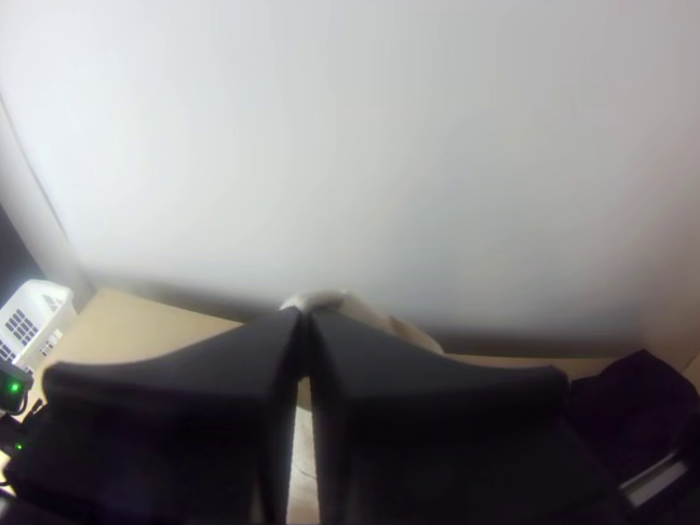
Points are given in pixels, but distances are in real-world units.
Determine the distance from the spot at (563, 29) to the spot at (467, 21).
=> about 4.7 in
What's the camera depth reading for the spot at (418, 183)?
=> about 20.1 in
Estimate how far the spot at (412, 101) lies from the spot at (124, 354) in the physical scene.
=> about 26.9 in
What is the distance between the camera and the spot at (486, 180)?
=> about 18.8 in
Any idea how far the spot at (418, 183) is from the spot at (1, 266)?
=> about 69.1 in
